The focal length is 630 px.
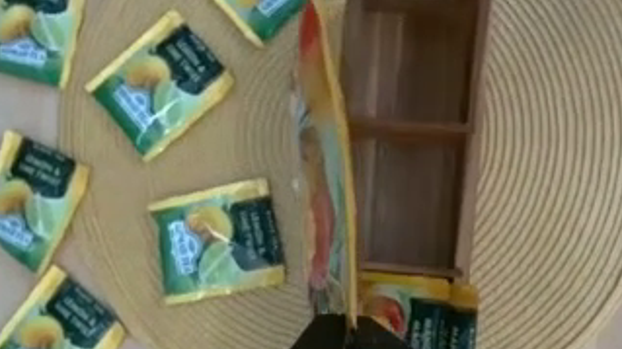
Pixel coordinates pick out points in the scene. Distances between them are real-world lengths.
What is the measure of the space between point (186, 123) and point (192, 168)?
28 millimetres

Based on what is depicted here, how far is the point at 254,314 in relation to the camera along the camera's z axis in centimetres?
38.4

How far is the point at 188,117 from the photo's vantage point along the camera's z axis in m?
0.40

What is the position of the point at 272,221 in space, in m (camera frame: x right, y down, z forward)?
(-0.024, 0.029, 0.389)

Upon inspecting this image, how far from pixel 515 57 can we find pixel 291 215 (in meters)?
0.17

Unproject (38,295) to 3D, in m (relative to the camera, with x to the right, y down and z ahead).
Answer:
(-0.175, 0.077, 0.396)

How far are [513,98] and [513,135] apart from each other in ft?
0.07

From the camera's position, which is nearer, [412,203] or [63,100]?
[412,203]

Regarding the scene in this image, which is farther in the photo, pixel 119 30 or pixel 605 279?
pixel 119 30

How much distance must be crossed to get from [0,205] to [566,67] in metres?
0.36

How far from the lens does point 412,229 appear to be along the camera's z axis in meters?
0.38

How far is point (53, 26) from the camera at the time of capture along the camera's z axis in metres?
0.42

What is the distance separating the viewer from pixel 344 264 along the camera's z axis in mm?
110

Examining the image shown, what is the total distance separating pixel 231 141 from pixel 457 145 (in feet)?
0.45

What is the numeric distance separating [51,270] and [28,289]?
0.02m

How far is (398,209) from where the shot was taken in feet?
1.24

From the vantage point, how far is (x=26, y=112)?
0.42 meters

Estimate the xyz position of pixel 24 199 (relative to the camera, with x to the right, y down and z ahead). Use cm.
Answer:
(-18.4, 1.6, 40.3)

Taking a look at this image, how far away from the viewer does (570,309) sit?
36.9 cm

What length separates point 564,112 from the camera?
1.266ft

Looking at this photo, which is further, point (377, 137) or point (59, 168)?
point (59, 168)
